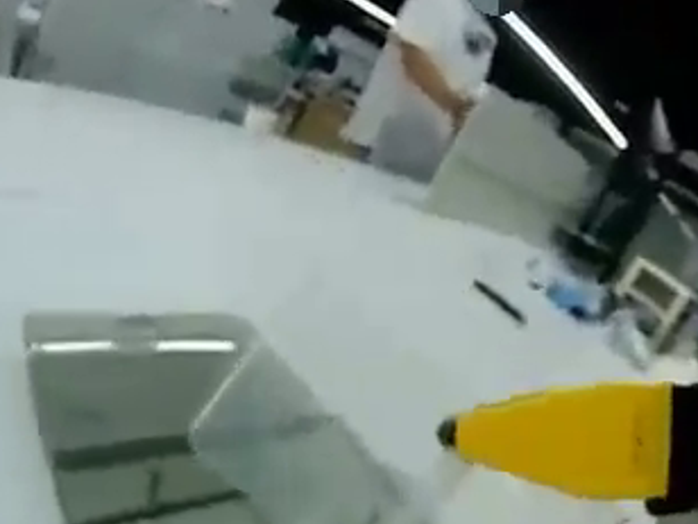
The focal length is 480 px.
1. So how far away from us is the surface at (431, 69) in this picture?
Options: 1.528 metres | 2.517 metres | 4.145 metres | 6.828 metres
1.528 metres
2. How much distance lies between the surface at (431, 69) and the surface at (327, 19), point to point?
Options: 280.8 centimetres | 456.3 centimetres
280.8 centimetres
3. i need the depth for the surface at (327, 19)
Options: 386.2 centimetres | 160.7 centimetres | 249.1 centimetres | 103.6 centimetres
386.2 centimetres
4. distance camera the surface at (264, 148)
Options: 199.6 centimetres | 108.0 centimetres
108.0 centimetres
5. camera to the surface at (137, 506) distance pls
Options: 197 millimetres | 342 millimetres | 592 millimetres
197 millimetres
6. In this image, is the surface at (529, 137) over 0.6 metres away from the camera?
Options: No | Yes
Yes
